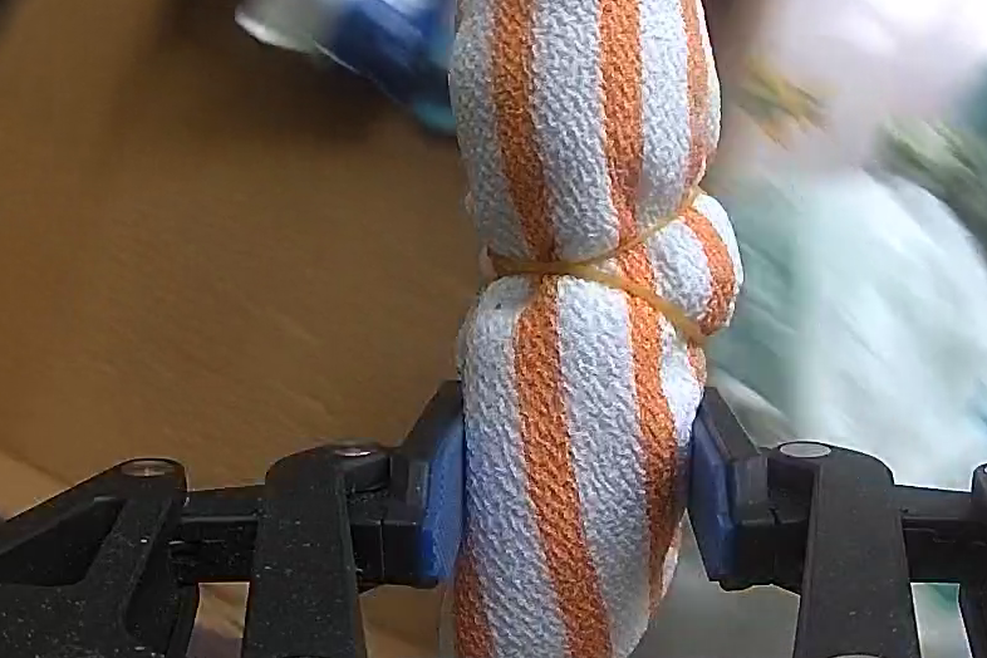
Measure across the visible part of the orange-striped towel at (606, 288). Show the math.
Actual size: about 3.8 cm
Opposite edges: (485, 288), (736, 288)
Size in the image = 736 - 485 = 251 px
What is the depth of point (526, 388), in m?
0.125
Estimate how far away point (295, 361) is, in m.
0.402
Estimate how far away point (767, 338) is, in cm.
31.6
